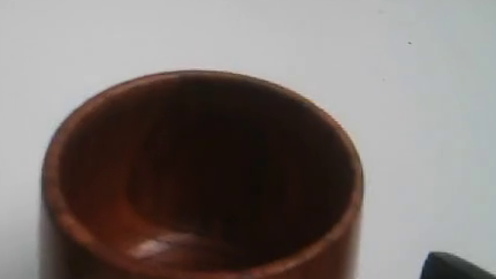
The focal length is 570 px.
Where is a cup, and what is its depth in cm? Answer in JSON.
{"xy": [200, 215], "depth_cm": 16.9}
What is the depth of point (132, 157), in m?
0.15
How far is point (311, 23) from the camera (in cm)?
33.7
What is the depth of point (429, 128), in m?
0.26
